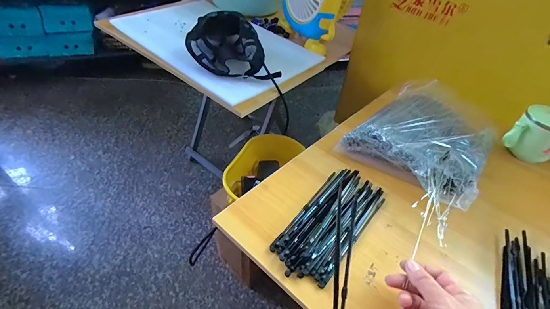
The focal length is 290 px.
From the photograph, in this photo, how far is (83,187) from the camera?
3.504 feet

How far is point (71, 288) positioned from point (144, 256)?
190 mm

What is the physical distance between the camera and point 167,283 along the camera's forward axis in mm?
850

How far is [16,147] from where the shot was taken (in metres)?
1.176

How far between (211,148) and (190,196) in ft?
0.873

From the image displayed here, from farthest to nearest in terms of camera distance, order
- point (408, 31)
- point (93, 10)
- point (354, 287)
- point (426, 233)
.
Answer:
point (93, 10)
point (408, 31)
point (426, 233)
point (354, 287)

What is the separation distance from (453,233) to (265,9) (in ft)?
3.257

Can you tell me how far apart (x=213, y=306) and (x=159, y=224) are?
1.114 feet

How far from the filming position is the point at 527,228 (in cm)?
40.9

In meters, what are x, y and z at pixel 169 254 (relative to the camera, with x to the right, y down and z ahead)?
(-0.325, 0.311, 0.910)

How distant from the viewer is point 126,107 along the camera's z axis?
4.768 feet

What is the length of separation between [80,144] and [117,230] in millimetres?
476

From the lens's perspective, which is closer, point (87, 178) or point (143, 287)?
point (143, 287)

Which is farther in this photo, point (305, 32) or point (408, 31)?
point (305, 32)

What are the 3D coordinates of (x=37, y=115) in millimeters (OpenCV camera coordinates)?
(-1028, -168, 1303)

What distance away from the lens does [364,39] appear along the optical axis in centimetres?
75.1

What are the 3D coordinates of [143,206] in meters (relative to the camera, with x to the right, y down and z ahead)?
(-0.457, 0.184, 1.031)

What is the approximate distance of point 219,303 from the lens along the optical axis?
2.674 feet

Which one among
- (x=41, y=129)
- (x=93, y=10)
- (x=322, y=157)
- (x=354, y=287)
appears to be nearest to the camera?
(x=354, y=287)

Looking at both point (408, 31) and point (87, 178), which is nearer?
point (408, 31)

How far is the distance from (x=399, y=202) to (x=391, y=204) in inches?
0.58

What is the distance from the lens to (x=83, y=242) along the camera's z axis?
2.981 feet

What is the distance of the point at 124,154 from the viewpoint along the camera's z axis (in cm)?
119.2
